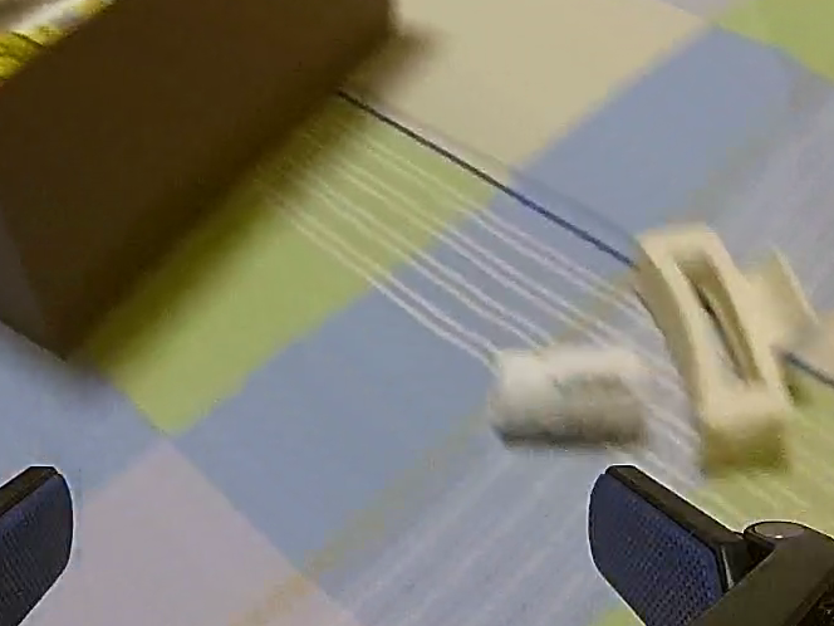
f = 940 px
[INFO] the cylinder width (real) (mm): 49
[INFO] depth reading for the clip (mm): 287
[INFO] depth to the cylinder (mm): 285
